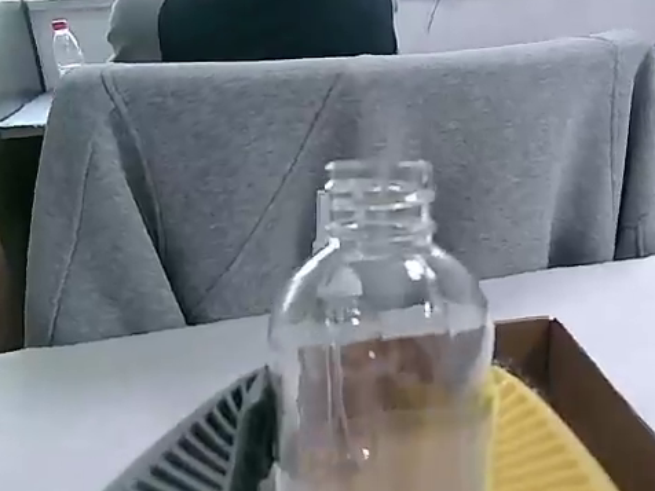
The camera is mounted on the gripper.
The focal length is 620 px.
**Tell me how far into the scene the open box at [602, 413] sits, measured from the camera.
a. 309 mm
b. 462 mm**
a. 309 mm

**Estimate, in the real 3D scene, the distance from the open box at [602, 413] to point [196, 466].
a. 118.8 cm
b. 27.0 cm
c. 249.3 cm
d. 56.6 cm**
b. 27.0 cm

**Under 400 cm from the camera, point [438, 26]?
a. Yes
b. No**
a. Yes

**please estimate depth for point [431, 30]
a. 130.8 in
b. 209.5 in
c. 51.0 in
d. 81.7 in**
d. 81.7 in

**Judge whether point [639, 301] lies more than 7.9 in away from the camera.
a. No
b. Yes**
b. Yes

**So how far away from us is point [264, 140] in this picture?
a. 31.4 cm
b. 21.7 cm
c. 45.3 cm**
c. 45.3 cm

